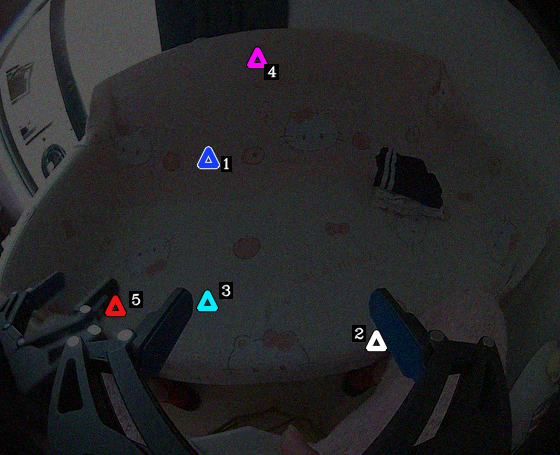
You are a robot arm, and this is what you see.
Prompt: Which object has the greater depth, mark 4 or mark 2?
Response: mark 4

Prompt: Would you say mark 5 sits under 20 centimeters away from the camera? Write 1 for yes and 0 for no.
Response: 0

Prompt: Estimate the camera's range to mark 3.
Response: ~35.8 centimeters

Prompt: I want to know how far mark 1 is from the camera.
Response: ~59.9 centimeters

